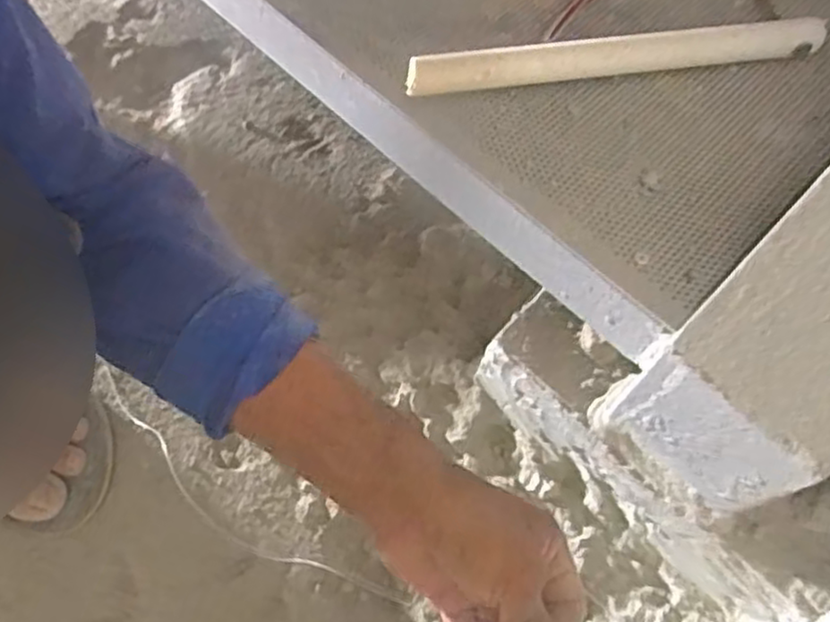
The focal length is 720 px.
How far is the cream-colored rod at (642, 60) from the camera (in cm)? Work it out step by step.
Endpoints: (405, 79), (825, 34)
Real span: about 23.6 cm
Span in pixels = sqrt((825 - 405)^2 + (79 - 34)^2) = 422 px
Depth = focal length * real span / span in pixels = 720 * 23.6 / 422 = 40.3 cm
